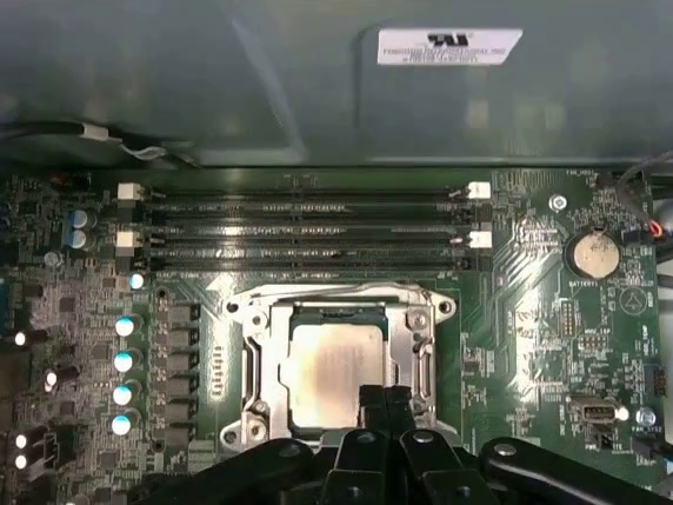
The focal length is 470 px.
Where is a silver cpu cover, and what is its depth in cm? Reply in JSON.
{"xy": [319, 340], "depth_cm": 19.8}
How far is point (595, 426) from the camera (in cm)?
20.2
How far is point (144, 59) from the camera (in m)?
0.111
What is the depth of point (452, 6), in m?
0.087
